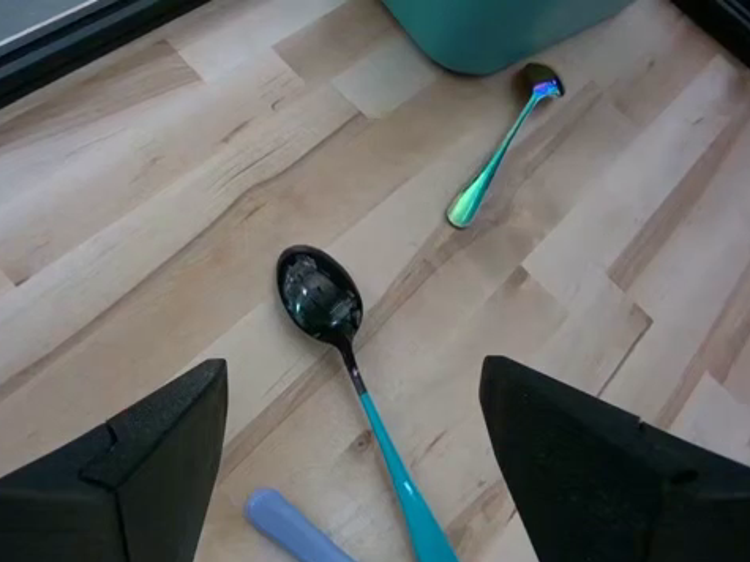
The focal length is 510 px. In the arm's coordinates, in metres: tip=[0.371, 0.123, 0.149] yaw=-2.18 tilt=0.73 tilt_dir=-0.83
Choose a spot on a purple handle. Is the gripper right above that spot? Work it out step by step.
Purple handle: pixel (292, 529)
Where the gripper would land: (268, 438)
Error right in the image ≈ 0.013 m
Error up in the image ≈ -0.042 m
Image right, in the arm's axes = (cos(yaw), sin(yaw)) = (cos(-2.18), sin(-2.18)) = (-0.572, -0.820)
Image up, in the arm's axes = (-sin(yaw), cos(yaw)) = (0.820, -0.572)
Move = error right × image right + error up × image up = 0.013 × (-0.572, -0.820) + (-0.042) × (0.820, -0.572) = (-0.042, 0.013) m
New position = tip + move = (0.371, 0.123) + (-0.042, 0.013) = (0.329, 0.136) m
Length of the move = √((-0.042)² + 0.013²) = 0.044 m
Lined up (within 0.02 m)? 0.044 ≥ 0.02, so no
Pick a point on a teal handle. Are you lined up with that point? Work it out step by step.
Teal handle: pixel (397, 469)
Where the gripper would land: (268, 438)
Error right in the image ≈ 0.066 m
Error up in the image ≈ -0.015 m
Image right, in the arm's axes = (cos(yaw), sin(yaw)) = (cos(-2.18), sin(-2.18)) = (-0.572, -0.820)
Image up, in the arm's axes = (-sin(yaw), cos(yaw)) = (0.820, -0.572)
Move = error right × image right + error up × image up = 0.066 × (-0.572, -0.820) + (-0.015) × (0.820, -0.572) = (-0.050, -0.046) m
New position = tip + move = (0.371, 0.123) + (-0.050, -0.046) = (0.321, 0.077) m
Length of the move = √((-0.050)² + (-0.046)²) = 0.068 m
Lined up (within 0.02 m)? 0.068 ≥ 0.02, so no
